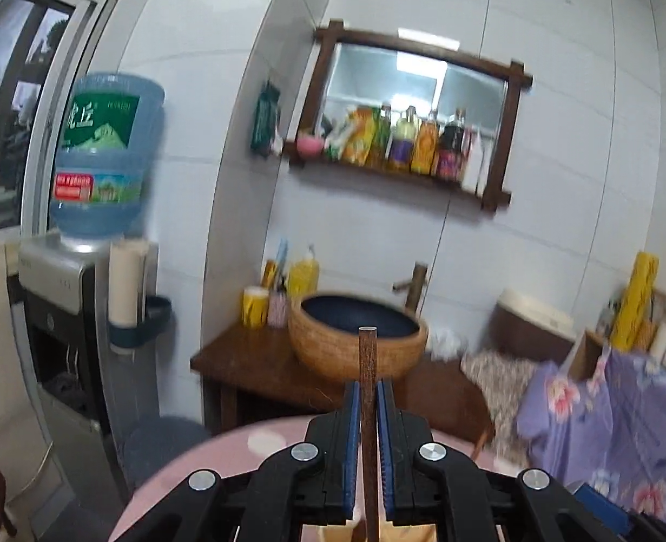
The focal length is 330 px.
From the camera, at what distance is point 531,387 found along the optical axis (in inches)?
27.86

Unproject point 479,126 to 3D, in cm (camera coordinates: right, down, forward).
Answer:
(48.6, -50.9, 98.6)

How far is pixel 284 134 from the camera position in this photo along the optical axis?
1.080 m

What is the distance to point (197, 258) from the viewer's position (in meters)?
0.799

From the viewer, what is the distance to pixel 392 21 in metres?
0.964

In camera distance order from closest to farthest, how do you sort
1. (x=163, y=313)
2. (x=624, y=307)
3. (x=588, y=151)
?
(x=163, y=313)
(x=624, y=307)
(x=588, y=151)

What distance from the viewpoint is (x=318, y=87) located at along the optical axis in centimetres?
103.5

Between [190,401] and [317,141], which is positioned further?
[317,141]

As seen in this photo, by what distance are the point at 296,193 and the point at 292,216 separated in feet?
0.272

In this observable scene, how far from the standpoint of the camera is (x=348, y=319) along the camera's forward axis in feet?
3.420

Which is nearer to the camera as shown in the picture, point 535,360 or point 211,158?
point 211,158

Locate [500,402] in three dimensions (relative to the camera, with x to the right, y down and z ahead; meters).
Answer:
(0.464, 0.362, 0.790)

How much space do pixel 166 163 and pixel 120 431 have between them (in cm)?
72.9

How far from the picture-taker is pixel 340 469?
73mm

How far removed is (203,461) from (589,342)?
4.403 feet

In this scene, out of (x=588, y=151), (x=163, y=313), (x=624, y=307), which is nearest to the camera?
(x=163, y=313)

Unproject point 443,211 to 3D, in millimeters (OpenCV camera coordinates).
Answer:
(367, -204, 1066)

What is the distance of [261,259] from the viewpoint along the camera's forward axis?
3.878 ft

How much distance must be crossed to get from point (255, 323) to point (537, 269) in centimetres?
100.2

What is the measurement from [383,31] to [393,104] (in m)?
0.323

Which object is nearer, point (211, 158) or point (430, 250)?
point (211, 158)

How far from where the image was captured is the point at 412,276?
1.032m

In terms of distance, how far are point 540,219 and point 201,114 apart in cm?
112.0
